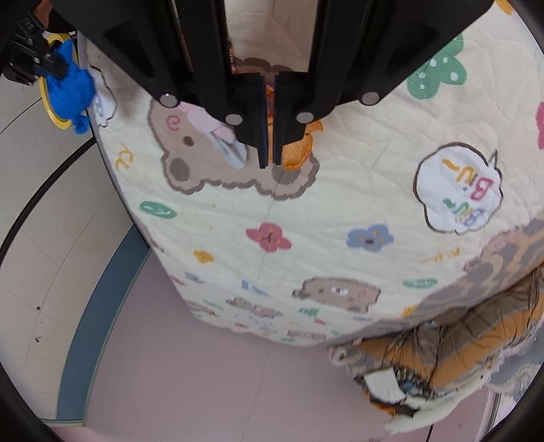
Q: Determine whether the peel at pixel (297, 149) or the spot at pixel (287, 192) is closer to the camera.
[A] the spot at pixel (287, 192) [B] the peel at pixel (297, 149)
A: B
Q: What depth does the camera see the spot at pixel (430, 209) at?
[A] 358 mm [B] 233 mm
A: B
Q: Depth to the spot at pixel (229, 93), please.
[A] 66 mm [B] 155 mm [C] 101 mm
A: A
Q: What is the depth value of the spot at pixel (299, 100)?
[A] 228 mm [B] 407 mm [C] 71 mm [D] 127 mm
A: C
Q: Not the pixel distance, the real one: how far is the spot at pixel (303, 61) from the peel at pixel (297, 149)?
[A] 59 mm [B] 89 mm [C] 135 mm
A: B
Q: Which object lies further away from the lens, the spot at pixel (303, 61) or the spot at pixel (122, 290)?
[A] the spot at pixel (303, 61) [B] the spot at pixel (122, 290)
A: B
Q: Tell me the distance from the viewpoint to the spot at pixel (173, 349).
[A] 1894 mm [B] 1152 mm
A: B
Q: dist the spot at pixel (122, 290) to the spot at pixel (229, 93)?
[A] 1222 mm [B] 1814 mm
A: B
